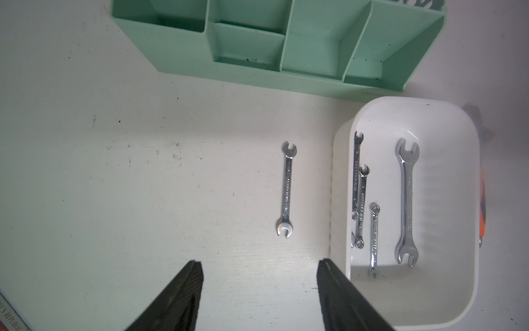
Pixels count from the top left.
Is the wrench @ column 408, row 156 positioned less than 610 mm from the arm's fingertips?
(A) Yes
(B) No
A
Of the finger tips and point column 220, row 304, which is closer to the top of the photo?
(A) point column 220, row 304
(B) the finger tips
B
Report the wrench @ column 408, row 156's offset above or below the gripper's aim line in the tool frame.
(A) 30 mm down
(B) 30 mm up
A
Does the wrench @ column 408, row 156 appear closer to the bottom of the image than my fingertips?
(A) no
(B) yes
A
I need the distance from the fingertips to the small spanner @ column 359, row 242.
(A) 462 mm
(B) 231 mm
B
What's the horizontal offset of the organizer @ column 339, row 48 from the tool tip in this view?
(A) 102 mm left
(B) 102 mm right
B
